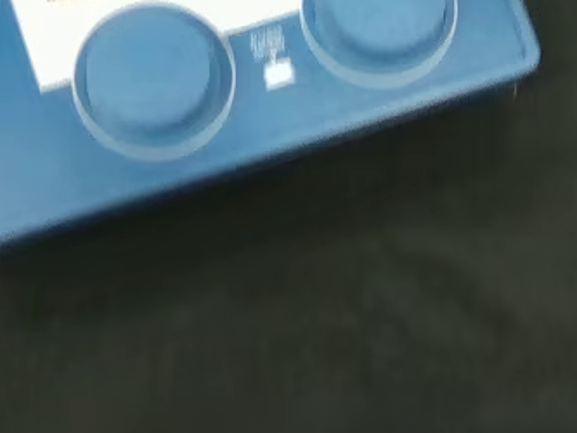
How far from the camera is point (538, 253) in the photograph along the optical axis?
282 mm

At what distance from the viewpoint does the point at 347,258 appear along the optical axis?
283 mm

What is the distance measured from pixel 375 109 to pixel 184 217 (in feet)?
0.198

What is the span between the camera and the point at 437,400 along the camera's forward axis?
26.7 cm

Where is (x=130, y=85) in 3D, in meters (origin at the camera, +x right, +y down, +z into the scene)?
(-0.040, -0.033, 0.268)

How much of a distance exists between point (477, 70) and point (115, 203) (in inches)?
3.97

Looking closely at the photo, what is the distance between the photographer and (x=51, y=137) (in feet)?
0.888

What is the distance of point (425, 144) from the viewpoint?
29.6cm

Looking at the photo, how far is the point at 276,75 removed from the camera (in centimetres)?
27.4

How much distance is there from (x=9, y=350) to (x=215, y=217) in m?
0.063

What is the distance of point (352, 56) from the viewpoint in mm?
274

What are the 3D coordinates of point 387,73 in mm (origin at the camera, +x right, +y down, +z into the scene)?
(26, -37, 274)

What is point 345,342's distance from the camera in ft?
0.897

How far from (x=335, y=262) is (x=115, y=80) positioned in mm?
75

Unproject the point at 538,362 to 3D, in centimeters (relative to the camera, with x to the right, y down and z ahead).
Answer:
(6.3, 3.7, 26.9)

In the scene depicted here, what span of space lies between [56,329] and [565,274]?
0.134 meters

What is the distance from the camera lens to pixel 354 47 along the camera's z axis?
10.79 inches
